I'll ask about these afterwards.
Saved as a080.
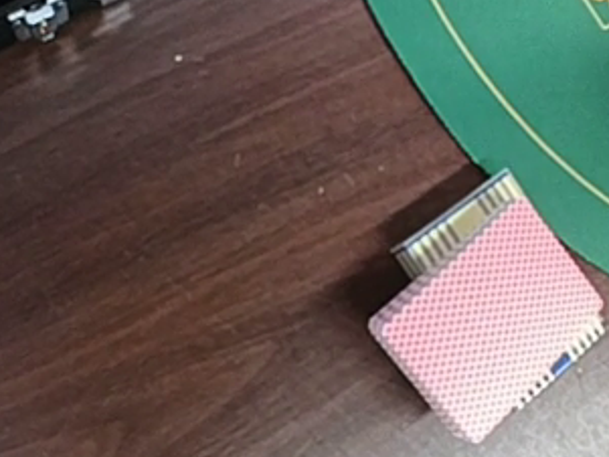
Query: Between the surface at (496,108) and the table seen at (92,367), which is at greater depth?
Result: The surface at (496,108).
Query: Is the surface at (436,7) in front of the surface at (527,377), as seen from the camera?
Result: No.
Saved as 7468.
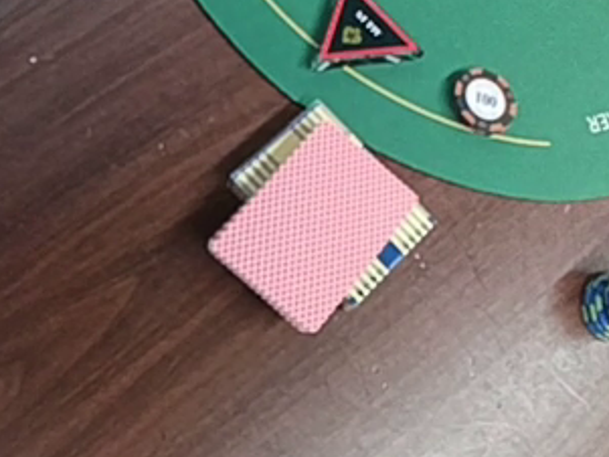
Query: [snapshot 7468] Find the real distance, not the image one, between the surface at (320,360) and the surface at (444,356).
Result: 70 millimetres.
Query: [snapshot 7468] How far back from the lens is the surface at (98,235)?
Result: 339 millimetres.
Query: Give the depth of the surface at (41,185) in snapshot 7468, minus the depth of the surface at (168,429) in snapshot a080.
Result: 66 millimetres.
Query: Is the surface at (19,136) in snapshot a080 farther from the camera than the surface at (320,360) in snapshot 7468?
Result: No.
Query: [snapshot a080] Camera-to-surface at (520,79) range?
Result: 340 millimetres.
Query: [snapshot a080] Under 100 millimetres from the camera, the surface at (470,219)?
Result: No.
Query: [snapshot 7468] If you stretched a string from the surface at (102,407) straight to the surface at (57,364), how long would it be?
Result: 31 millimetres.
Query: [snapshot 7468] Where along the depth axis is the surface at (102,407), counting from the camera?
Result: 320 millimetres.
